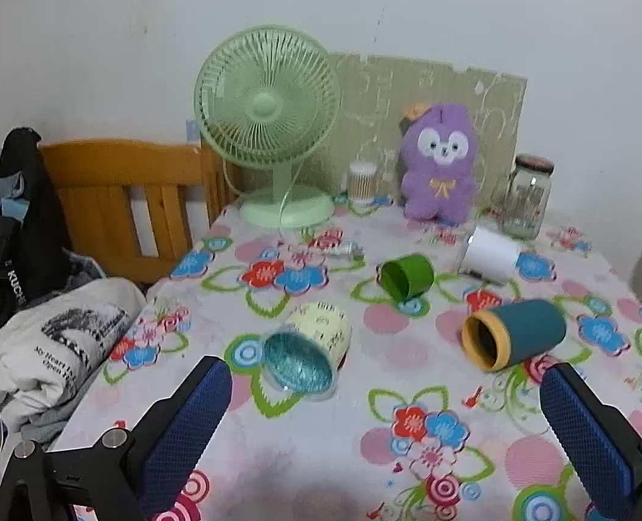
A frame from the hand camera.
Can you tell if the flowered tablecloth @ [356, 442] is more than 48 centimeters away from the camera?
No
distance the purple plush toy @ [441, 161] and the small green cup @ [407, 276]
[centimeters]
27.9 centimeters
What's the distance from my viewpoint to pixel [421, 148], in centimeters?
61.3 centimeters
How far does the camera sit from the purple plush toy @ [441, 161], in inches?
23.6 inches
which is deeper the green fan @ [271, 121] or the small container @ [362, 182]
The small container
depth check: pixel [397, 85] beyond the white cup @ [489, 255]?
Yes
